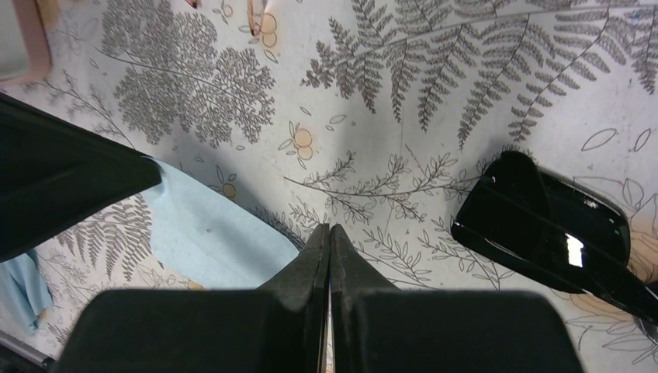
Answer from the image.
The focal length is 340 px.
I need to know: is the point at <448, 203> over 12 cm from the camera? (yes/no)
yes
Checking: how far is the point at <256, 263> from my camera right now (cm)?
18.5 cm
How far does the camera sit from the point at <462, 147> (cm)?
14.9 cm
